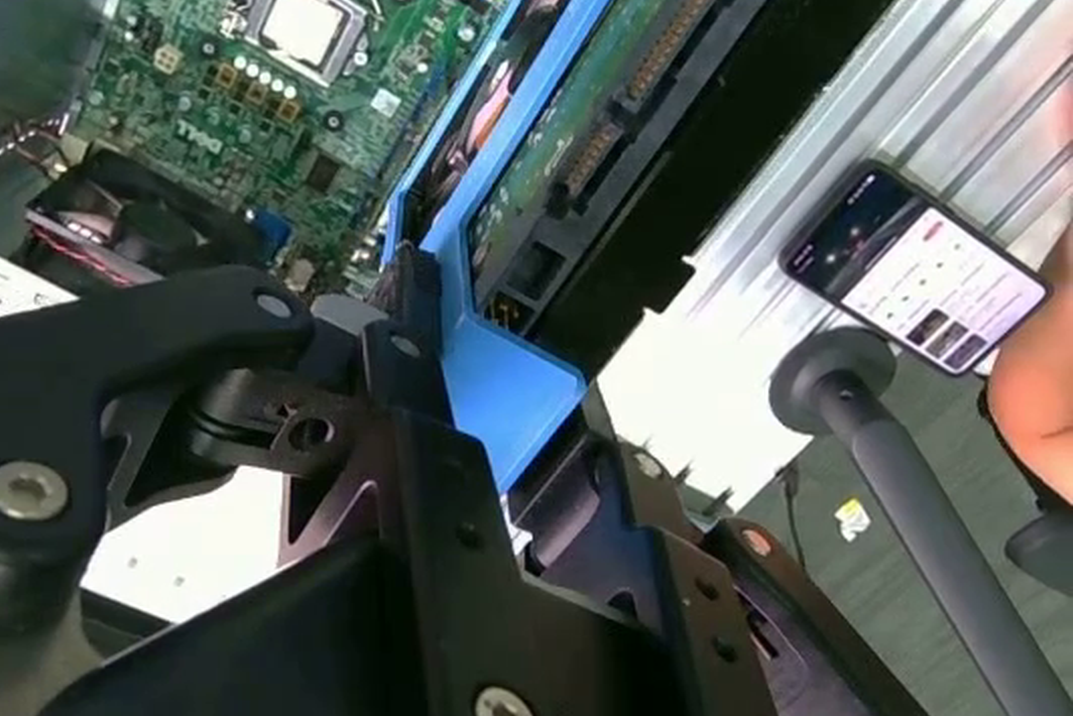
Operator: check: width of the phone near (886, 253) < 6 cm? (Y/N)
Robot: N
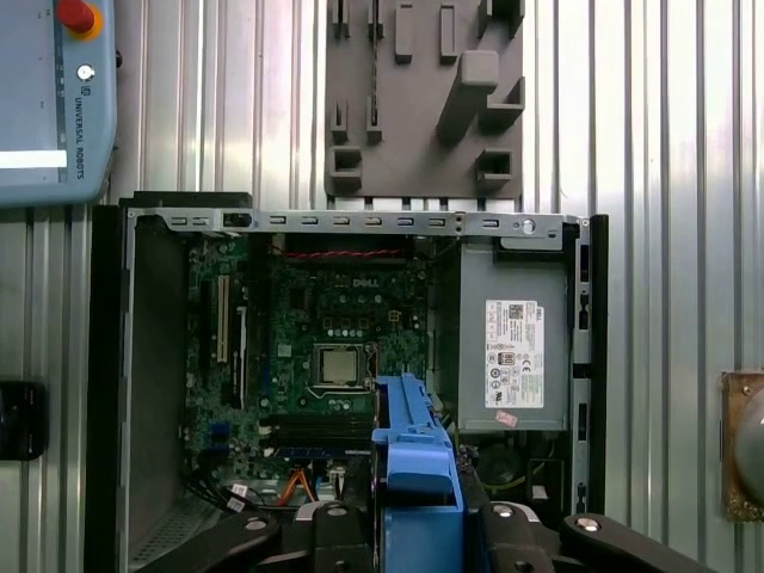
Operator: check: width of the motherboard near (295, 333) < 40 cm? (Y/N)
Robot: Y
